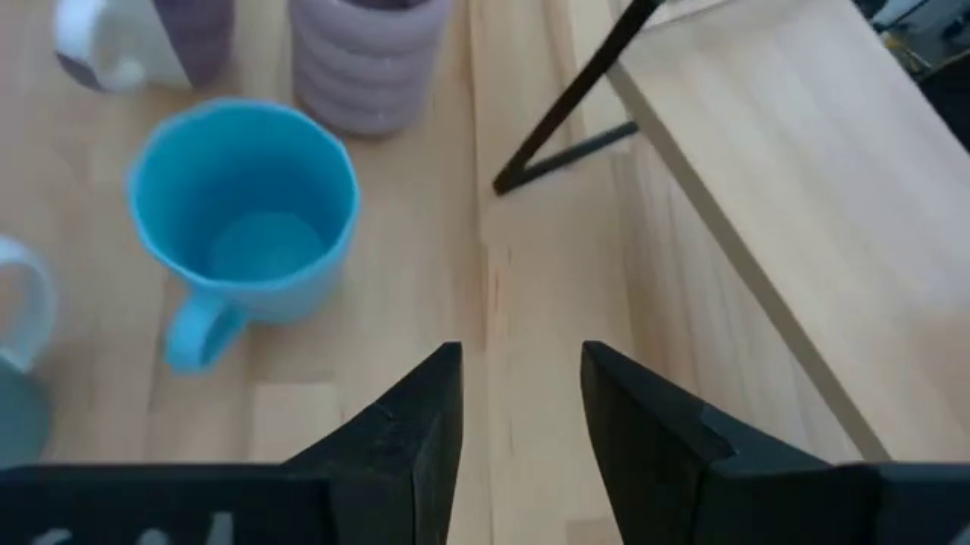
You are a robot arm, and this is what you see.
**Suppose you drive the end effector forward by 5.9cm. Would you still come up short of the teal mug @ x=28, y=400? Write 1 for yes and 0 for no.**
1

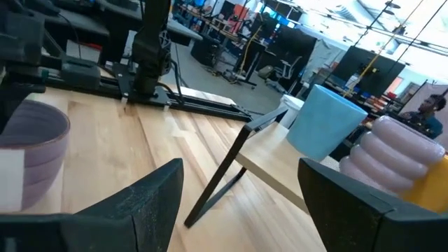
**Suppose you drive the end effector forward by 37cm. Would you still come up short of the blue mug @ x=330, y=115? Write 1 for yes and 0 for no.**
0

